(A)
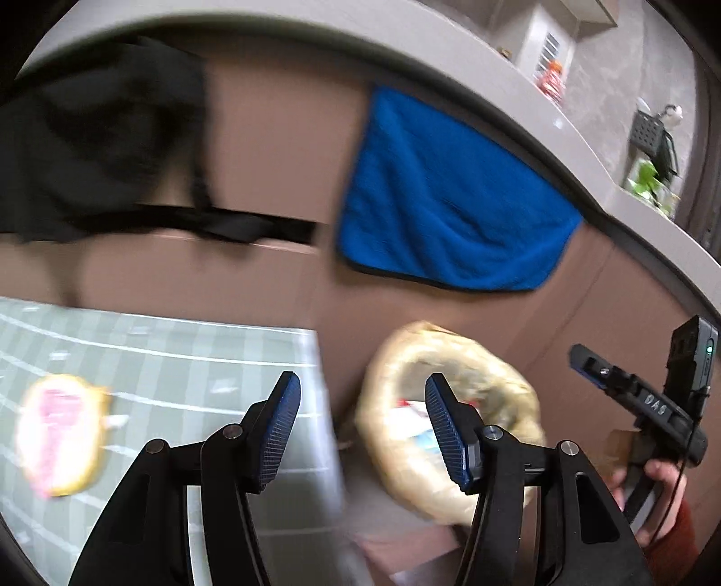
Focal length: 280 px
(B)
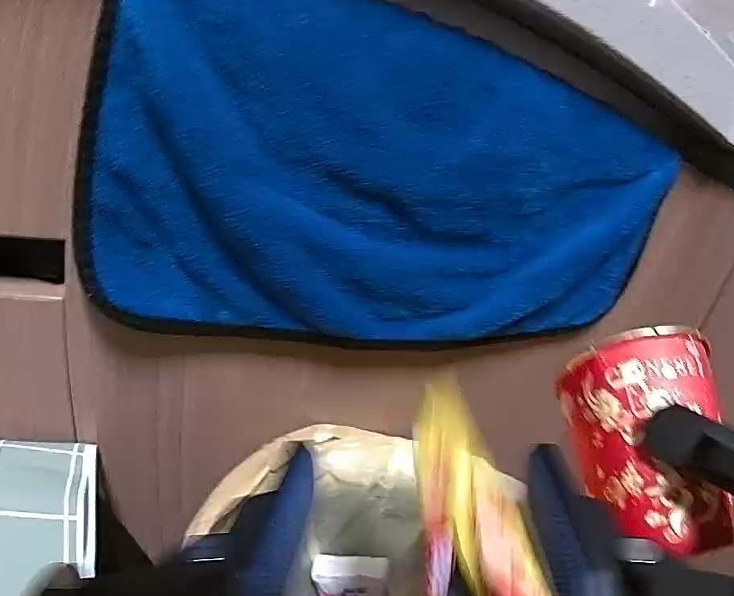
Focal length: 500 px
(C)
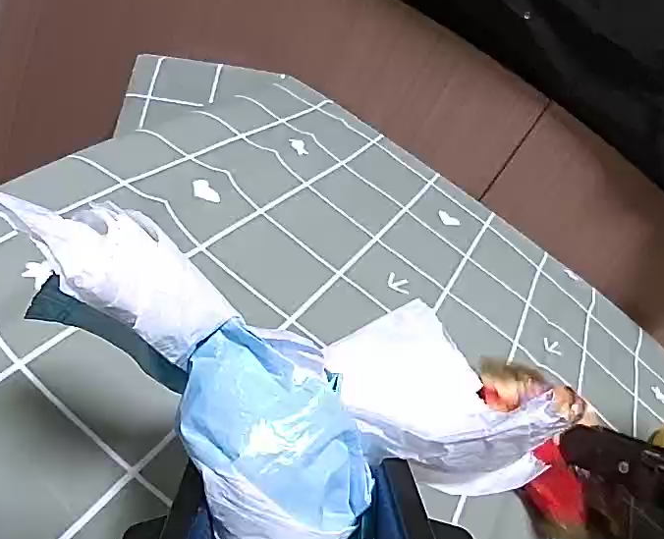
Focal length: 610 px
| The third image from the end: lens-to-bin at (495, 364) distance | 35.8 cm. |
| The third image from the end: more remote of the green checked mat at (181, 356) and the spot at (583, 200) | The spot at (583, 200). |
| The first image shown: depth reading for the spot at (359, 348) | 35.6 cm. |
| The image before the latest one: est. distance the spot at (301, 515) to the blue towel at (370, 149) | 16.2 cm. |
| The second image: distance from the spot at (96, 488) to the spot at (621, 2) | 37.6 cm. |
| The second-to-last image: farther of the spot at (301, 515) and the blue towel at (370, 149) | The blue towel at (370, 149). |
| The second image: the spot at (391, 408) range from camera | 32.2 cm. |
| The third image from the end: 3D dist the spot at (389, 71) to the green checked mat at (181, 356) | 30.6 cm. |
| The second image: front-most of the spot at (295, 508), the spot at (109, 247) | The spot at (295, 508). |
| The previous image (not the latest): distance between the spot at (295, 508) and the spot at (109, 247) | 14.9 cm. |
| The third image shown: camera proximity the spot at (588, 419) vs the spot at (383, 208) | The spot at (588, 419). |
